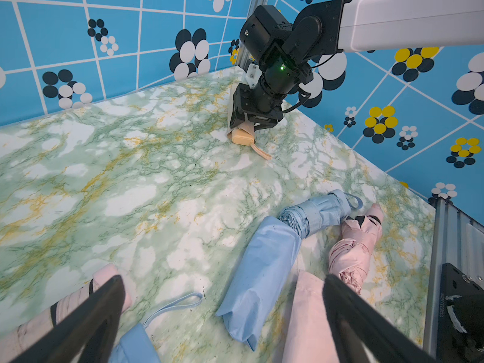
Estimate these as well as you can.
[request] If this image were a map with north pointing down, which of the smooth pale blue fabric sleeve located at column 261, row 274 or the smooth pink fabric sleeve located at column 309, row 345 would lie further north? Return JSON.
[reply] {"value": "the smooth pink fabric sleeve"}
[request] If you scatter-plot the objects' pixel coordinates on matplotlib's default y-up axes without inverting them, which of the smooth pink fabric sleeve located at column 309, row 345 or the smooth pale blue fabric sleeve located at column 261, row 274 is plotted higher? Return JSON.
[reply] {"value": "the smooth pink fabric sleeve"}
